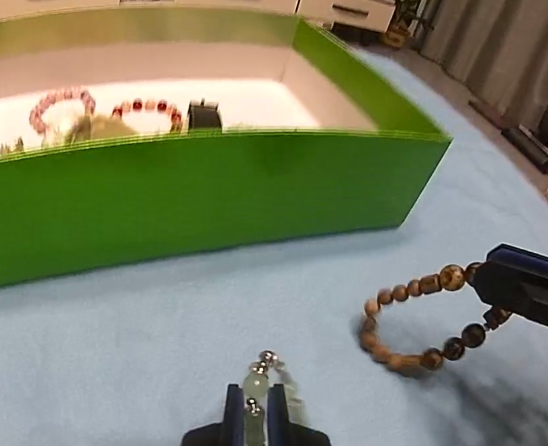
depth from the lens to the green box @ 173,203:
17.1 cm
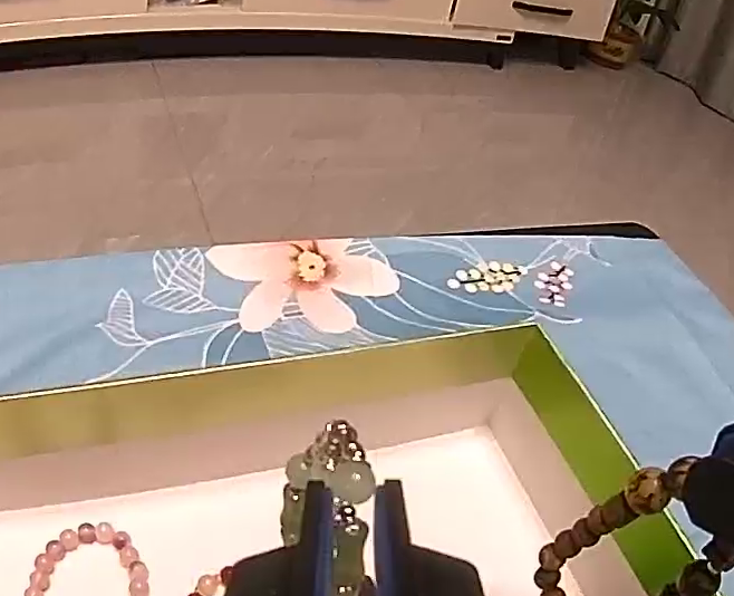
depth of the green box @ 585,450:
26.9 cm
